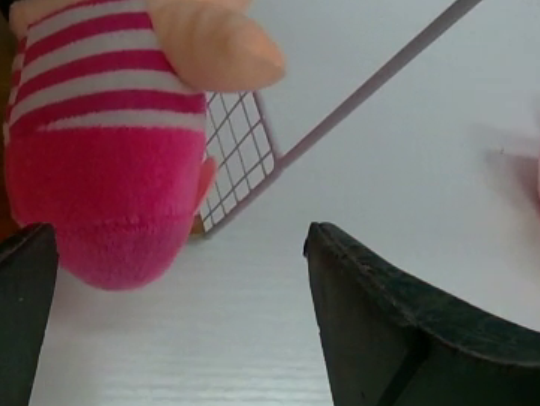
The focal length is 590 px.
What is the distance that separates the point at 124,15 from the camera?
0.160m

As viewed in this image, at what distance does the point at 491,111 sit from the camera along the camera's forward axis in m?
0.419

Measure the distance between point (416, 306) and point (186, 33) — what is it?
10.0cm

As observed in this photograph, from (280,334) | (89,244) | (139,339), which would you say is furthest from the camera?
(280,334)

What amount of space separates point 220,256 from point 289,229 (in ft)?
0.139

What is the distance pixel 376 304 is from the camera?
0.094m

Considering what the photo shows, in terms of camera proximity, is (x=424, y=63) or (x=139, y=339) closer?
(x=139, y=339)

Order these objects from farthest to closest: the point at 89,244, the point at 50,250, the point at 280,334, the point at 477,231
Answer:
the point at 477,231 > the point at 280,334 > the point at 89,244 > the point at 50,250

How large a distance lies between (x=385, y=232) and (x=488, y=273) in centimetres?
7.1

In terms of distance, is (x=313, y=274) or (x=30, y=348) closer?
(x=30, y=348)

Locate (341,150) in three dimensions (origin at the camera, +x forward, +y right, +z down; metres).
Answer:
(0.337, 0.040, -0.030)

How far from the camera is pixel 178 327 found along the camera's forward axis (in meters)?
0.249

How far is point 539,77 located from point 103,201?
0.411 meters

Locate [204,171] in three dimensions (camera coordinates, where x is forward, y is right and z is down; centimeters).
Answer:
(18.3, -2.1, -1.0)

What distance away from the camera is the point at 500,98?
431 millimetres

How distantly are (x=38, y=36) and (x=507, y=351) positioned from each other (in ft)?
0.497

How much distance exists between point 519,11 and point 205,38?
423mm

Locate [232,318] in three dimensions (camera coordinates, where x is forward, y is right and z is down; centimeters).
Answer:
(26.3, -1.7, 5.1)

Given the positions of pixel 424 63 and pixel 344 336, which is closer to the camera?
pixel 344 336

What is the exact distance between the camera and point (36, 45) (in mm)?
167

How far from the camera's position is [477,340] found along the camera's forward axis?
78mm

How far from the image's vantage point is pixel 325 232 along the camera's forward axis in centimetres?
13.5

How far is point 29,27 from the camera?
0.172 m
